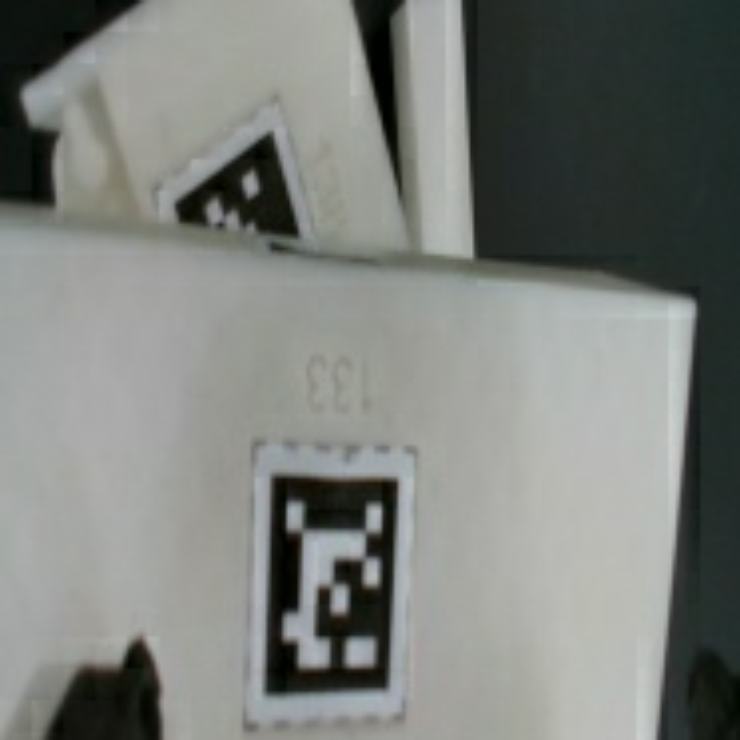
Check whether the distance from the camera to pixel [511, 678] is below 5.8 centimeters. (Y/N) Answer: N
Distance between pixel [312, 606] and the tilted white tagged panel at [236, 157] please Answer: 5.0 centimeters
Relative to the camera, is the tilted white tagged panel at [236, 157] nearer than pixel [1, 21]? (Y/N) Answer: Y
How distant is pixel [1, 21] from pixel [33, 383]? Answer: 18.1 centimeters
